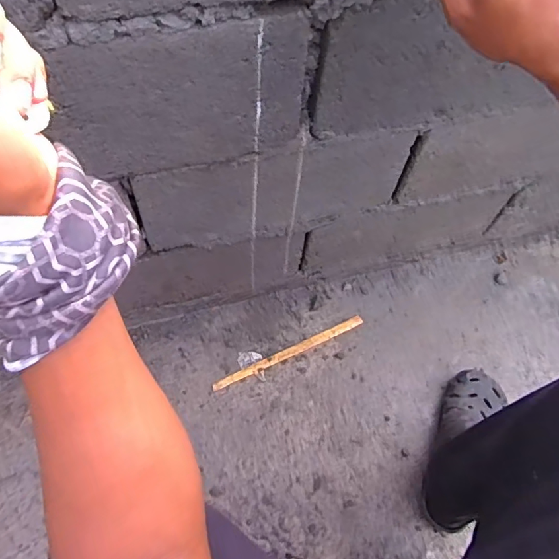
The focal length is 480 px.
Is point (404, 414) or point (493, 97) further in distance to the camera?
point (404, 414)

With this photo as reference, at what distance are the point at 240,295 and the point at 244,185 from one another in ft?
1.21

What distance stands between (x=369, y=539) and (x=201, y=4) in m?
0.86

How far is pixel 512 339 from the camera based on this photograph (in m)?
1.05

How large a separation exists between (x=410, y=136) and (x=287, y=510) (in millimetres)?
660

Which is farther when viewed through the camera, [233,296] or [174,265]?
[233,296]

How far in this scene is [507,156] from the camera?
32.84 inches

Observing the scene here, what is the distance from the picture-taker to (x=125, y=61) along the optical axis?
436 millimetres

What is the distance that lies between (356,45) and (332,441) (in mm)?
697

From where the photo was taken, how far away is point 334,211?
0.80m

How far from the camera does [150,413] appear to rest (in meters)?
0.29

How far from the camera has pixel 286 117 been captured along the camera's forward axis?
0.56m

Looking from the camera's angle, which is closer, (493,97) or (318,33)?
(318,33)

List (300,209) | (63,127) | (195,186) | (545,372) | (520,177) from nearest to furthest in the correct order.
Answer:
(63,127)
(195,186)
(300,209)
(520,177)
(545,372)

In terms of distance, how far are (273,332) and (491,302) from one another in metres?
0.49

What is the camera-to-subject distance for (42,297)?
213mm

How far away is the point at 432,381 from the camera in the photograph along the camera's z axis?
1.00 m

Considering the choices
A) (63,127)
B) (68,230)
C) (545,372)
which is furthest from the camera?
(545,372)

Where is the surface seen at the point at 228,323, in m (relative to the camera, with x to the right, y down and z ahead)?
(-0.109, 0.092, 1.008)

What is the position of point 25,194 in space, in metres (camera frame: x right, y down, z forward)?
(-0.109, -0.036, 0.196)

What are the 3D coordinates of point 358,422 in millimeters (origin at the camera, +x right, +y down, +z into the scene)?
(150, 273, 945)

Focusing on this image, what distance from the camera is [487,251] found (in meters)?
1.13

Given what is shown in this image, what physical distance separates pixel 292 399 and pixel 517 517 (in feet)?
1.61
